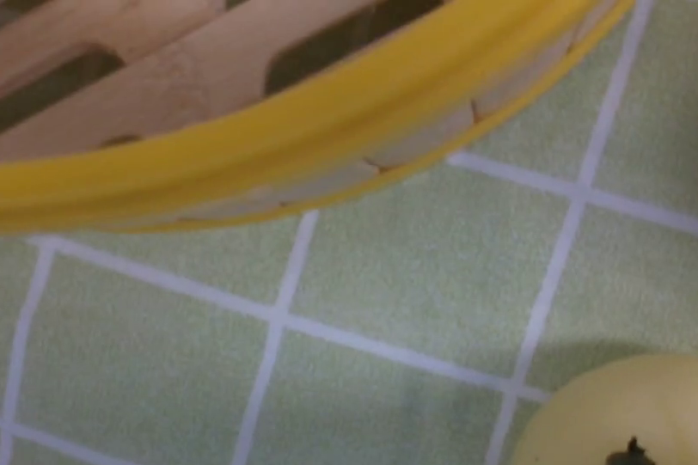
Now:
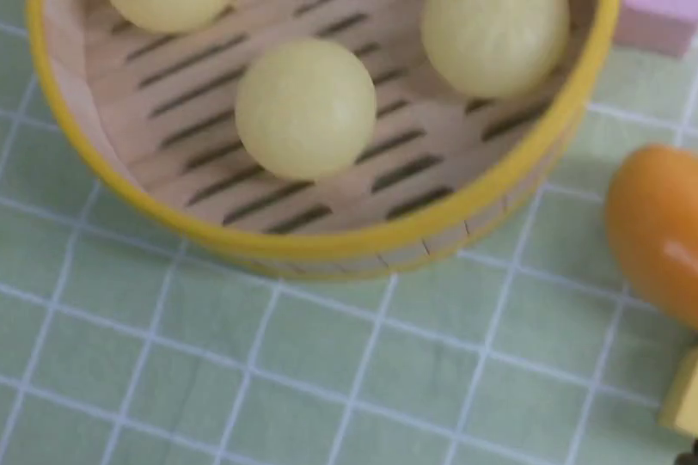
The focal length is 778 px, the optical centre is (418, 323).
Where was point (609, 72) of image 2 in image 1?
out of view
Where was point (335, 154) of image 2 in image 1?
out of view
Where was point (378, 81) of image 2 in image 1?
out of view
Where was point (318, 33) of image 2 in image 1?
out of view
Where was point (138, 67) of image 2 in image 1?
out of view
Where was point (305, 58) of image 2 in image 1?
out of view
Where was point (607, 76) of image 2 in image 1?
out of view
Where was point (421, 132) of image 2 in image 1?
out of view
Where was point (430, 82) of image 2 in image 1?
out of view
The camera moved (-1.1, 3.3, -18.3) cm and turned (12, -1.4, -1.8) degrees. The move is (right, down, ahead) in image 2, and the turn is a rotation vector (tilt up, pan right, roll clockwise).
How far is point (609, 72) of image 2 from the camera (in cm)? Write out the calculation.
Match in image 1: out of view, so can't triangulate
Estimated depth ≈ 33.6 cm
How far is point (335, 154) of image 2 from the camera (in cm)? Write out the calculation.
Match in image 1: out of view, so can't triangulate
Estimated depth ≈ 29.3 cm
